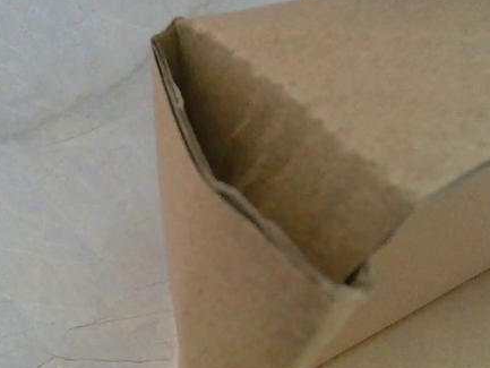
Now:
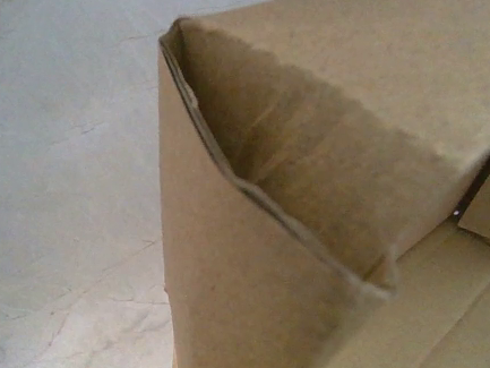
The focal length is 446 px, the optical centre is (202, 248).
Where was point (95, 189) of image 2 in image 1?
hidden
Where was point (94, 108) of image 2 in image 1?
hidden
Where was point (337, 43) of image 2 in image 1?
moved
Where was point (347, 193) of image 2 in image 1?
moved
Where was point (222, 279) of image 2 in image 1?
moved
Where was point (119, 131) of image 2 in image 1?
hidden
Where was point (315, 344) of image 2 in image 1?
on the gripper
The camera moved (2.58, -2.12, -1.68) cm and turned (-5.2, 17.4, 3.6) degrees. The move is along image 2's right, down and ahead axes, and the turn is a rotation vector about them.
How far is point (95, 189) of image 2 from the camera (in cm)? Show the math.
Same point in image 1: hidden, so can't triangulate
Depth ≈ 27.1 cm
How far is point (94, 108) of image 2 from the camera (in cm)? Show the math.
Same point in image 1: hidden, so can't triangulate
Depth ≈ 26.8 cm
